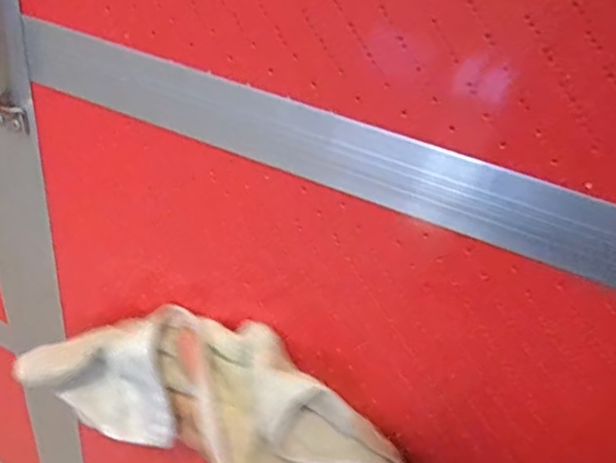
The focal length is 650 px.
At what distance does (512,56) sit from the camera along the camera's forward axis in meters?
0.224

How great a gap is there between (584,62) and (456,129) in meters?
0.046

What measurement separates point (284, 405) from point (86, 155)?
0.534ft

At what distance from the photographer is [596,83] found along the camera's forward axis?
0.220m

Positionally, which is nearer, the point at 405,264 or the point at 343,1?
the point at 343,1

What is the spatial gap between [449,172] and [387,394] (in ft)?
0.467

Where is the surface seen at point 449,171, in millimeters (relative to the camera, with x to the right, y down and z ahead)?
(52, -23, 256)

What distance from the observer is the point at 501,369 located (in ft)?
1.008

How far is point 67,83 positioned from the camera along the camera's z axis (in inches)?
11.77

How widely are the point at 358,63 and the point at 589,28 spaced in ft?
0.242

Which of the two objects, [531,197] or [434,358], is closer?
[531,197]

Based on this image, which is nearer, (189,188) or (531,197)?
(531,197)

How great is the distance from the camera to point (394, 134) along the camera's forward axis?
0.840 feet

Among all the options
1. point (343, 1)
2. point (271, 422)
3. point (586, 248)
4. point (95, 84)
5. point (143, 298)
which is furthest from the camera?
point (143, 298)

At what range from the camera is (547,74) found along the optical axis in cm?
22.4

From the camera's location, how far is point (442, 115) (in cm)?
24.5

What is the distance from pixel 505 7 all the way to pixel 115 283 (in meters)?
0.263

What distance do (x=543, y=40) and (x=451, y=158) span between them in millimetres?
52

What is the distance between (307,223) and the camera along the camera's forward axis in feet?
0.987

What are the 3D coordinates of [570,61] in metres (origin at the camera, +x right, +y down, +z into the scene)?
(0.081, -0.053, 0.219)

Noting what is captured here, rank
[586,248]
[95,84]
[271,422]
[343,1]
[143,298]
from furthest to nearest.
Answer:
[143,298] > [271,422] > [95,84] > [586,248] > [343,1]

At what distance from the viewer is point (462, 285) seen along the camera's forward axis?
28.8 centimetres

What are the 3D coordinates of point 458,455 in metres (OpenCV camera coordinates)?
(0.077, 0.116, 0.352)
